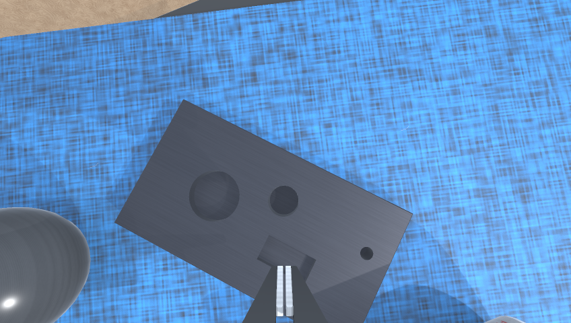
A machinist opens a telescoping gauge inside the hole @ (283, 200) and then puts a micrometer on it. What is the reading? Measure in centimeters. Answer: About 2cm
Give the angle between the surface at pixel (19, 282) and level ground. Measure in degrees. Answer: About 50 deg
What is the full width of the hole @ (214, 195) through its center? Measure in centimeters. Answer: About 3cm
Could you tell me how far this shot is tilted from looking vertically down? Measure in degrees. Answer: About 6 deg
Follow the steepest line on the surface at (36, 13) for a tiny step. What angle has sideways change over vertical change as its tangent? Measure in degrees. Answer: About 0 deg
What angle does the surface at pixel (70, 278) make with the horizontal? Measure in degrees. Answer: About 90 deg
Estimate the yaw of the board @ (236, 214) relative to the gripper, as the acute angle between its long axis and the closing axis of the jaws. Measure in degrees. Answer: About 27 deg
